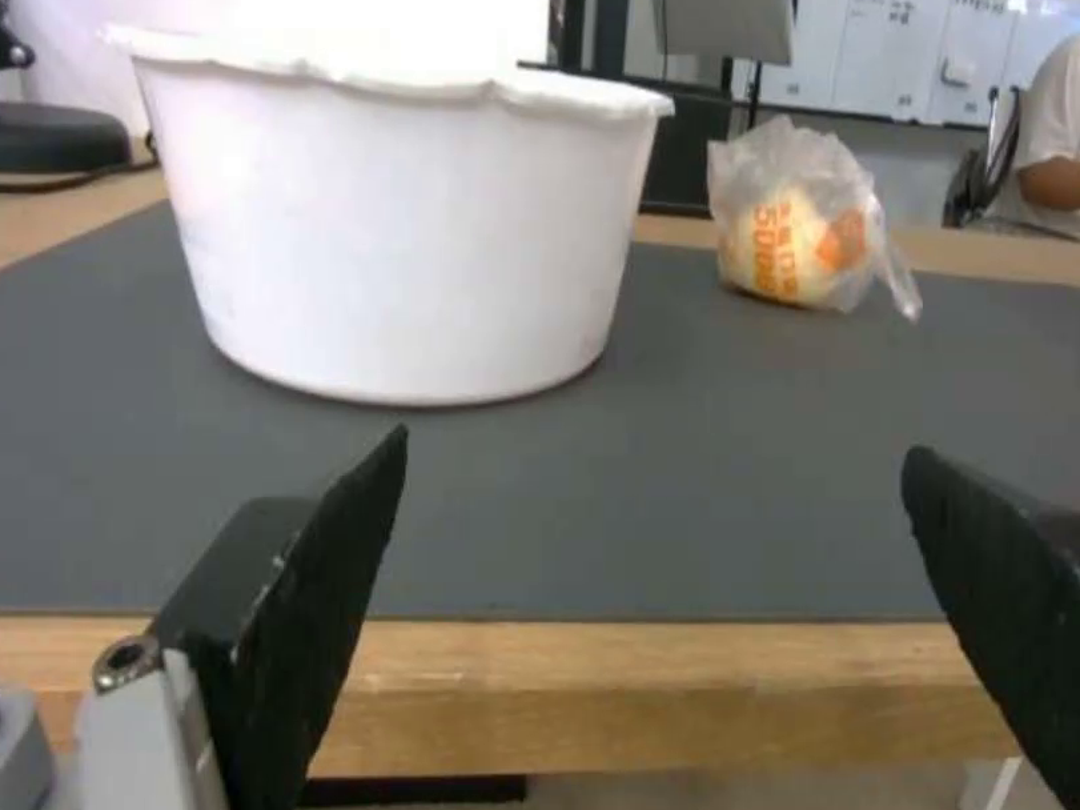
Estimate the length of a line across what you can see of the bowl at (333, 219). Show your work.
True size ≈ 18.5 cm
Edge pixels: (172, 204), (629, 248)
Size in the image = sqrt((629 - 172)^2 + (248 - 204)^2) = 459 px
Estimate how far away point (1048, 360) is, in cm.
42.1
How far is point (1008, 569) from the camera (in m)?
0.094
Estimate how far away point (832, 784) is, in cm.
121.1
